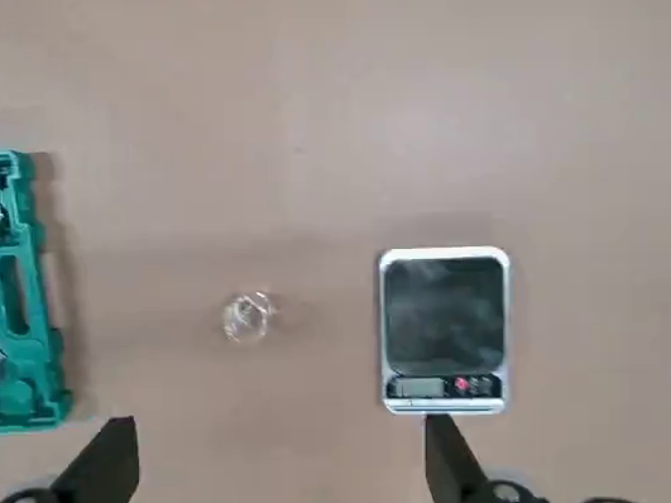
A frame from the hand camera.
Need depth of point (339, 56) from the camera. [centimetres] Tell me briefly.
Approximately 56.1 centimetres.
For this image, determine the depth of point (461, 23). [centimetres] Tell me briefly.
55.2 centimetres, roughly.
So how far away from us is point (527, 439) in this picture? [centimetres] Answer in a sentence.
The depth is 61.6 centimetres.
How far away from the viewer does point (38, 444) sit? [centimetres] Tell me briefly.
63.8 centimetres or so.
